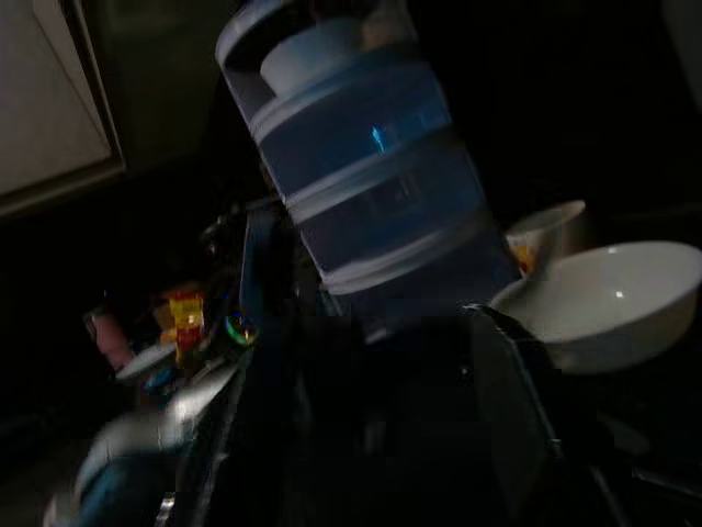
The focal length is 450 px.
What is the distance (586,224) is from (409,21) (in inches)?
11.22

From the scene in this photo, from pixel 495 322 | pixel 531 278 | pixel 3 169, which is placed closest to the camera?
pixel 495 322

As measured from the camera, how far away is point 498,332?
9.1 cm

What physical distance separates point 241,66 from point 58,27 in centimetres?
37.4

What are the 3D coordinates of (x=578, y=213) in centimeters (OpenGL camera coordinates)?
(22.4, 4.0, -43.5)

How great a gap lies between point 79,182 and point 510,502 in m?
1.24

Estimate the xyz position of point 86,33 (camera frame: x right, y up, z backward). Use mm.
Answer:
(-414, 345, -692)

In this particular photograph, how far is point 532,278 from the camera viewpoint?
0.43m

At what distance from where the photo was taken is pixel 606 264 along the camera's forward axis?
391mm

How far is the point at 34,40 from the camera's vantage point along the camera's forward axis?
68.2cm

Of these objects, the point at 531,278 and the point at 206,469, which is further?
the point at 531,278

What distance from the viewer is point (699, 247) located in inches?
14.39

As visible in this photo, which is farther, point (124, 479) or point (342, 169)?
point (342, 169)

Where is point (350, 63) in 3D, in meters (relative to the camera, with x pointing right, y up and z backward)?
(-0.001, 0.196, -0.453)

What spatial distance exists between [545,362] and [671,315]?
0.25 metres

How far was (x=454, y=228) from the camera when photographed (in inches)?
18.95

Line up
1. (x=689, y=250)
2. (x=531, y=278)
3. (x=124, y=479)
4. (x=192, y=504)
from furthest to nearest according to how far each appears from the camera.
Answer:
1. (x=531, y=278)
2. (x=689, y=250)
3. (x=124, y=479)
4. (x=192, y=504)

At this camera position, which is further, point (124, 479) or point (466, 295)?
point (466, 295)

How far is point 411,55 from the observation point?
18.48 inches

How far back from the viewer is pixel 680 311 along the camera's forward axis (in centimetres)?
27.5

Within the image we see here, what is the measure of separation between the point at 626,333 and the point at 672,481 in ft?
0.29

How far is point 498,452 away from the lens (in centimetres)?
8.5

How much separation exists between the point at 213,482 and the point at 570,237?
0.43 meters
